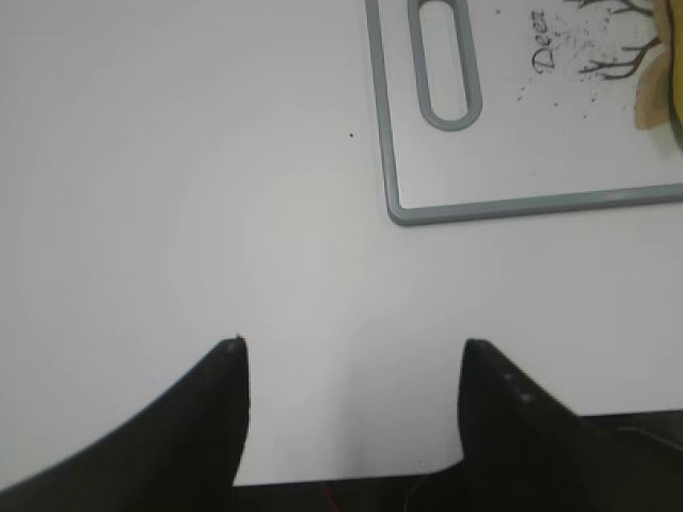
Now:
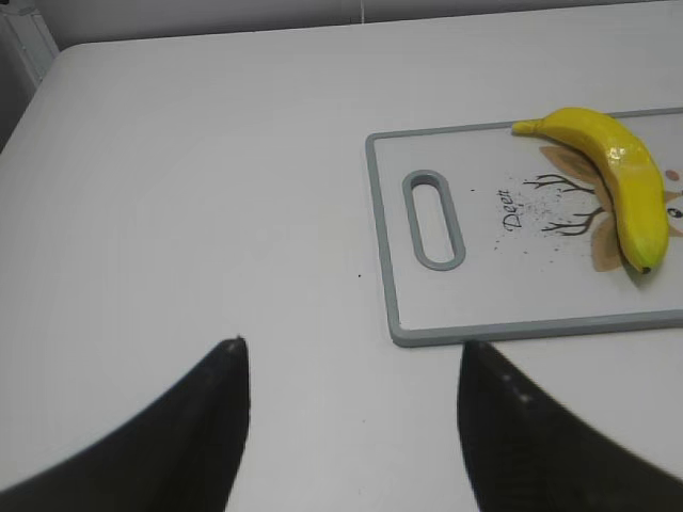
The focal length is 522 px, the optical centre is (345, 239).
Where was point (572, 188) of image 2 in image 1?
[625, 7]
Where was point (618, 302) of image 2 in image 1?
[656, 169]
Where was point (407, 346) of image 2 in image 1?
[408, 224]
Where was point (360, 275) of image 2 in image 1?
[352, 135]
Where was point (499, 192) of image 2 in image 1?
[532, 14]
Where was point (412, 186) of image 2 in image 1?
[420, 3]
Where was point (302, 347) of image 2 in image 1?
[288, 227]
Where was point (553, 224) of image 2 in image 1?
[594, 63]
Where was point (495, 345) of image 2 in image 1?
[507, 223]
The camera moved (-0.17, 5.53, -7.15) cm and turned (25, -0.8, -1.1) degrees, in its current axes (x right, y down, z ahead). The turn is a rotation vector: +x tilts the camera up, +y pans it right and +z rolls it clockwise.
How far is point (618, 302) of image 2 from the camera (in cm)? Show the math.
In image 1: (656, 169)
Lens distortion: small
Without the rotation = (656, 169) rotated by (-25, 0.8, 1.1) degrees = (678, 409)
Parallax in y = 409 - 302 = 107 px
Pixels from centre = 409 - 239 = 170 px
Depth = (focal length * move down - pixels from centre * move ahead) / parallax = (522 * 5.53 - 170 * (-7.15)) / 107 = (2886.66 - (-1215.5)) / 107 = 4102.16 / 107 = 38.3 cm
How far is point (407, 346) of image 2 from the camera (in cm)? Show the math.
In image 1: (408, 224)
Lens distortion: small
Without the rotation = (408, 224) rotated by (-25, 0.8, 1.1) degrees = (419, 466)
Parallax in y = 466 - 346 = 120 px
Pixels from centre = 466 - 239 = 227 px
Depth = (focal length * move down - pixels from centre * move ahead) / parallax = (522 * 5.53 - 227 * (-7.15)) / 120 = (2886.66 - (-1623.05)) / 120 = 4509.71 / 120 = 37.6 cm
